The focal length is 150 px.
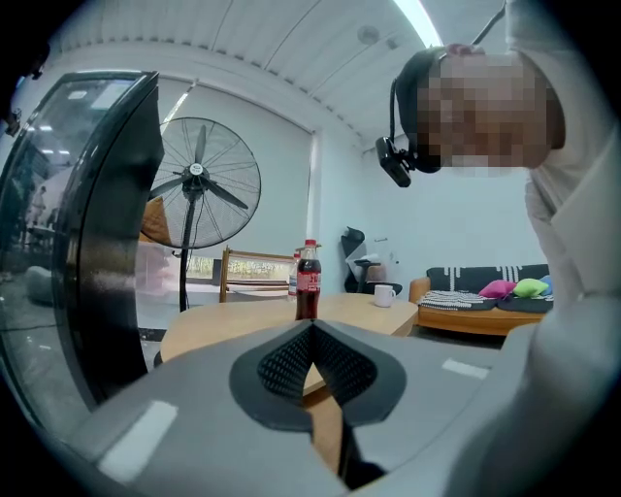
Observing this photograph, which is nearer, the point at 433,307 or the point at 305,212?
the point at 433,307

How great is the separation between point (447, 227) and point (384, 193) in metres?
1.03

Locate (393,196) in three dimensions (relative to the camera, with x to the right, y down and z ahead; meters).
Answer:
(1.190, -0.779, 1.942)

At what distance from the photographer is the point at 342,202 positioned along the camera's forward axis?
1.84 m

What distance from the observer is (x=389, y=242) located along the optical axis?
1778mm

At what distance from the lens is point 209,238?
651 mm

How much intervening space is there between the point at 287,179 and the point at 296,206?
1.103 ft

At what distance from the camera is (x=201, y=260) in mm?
1078

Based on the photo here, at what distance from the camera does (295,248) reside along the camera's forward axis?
160.1cm

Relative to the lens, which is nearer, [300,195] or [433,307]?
[433,307]

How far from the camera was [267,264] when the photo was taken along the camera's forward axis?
58.12 inches

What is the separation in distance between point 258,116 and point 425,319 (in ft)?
8.95

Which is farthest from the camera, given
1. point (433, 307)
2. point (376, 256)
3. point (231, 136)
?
point (376, 256)

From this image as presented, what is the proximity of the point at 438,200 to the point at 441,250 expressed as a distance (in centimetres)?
64.3

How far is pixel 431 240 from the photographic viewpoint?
1521mm

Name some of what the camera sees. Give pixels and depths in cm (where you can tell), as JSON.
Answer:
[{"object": "sofa", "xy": [475, 304]}, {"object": "standing fan", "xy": [198, 183], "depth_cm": 60.8}]

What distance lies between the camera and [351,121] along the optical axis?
6.210 ft

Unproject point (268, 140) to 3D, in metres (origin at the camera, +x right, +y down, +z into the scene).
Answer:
(-0.518, -1.268, 1.436)
